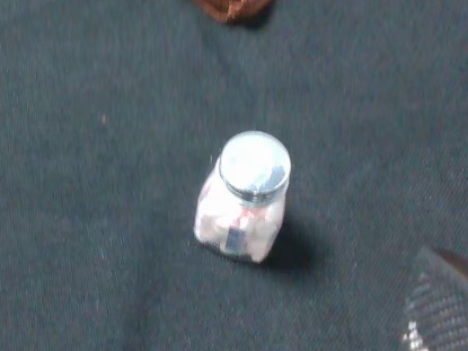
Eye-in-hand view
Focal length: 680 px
Would the tool's pointing direction hit within 2 inches of the jar? Answer yes or no.
no
